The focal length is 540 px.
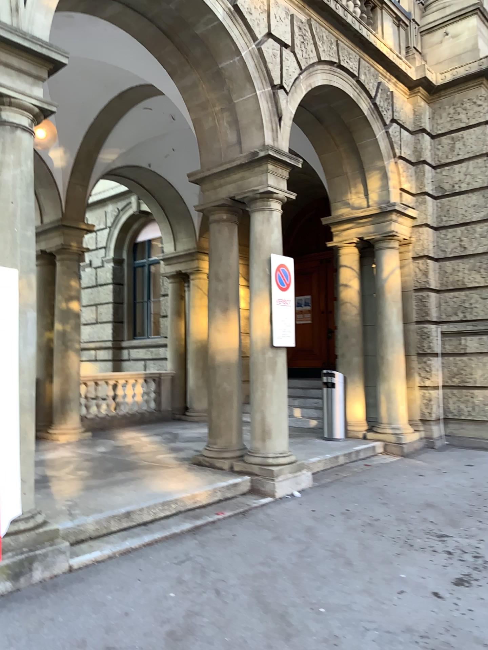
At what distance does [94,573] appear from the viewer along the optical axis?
3662 millimetres

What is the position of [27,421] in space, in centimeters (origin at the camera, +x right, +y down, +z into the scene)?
(-148, 71, 372)

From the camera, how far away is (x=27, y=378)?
147 inches

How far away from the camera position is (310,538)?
428 centimetres

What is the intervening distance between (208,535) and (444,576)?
70.5 inches

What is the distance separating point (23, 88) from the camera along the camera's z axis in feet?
12.8

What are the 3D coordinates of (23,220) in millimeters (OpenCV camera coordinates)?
(-1539, -679, 3783)

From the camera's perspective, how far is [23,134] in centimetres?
388

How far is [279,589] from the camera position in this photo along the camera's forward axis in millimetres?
3461

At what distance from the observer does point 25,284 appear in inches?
147

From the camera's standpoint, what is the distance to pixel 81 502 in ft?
15.2

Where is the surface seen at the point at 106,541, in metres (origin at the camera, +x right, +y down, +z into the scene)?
(-1.05, 1.72, 4.16)

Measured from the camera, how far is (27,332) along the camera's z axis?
12.2 ft

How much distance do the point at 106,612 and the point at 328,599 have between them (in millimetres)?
1331
